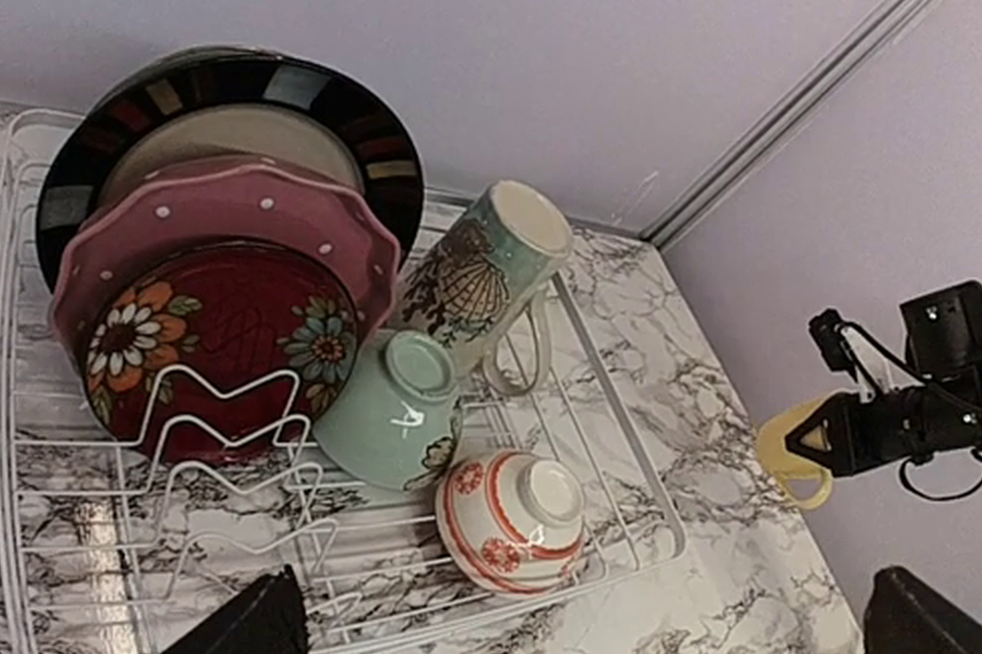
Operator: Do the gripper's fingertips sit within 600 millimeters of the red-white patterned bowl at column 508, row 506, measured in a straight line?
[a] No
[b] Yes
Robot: b
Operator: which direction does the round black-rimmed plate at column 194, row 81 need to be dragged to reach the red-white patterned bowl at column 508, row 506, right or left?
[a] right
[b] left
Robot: a
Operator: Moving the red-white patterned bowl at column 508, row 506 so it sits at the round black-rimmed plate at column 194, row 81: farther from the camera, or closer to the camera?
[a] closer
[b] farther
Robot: a
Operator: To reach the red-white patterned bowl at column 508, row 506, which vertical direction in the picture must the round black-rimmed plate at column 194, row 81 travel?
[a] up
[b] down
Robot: b
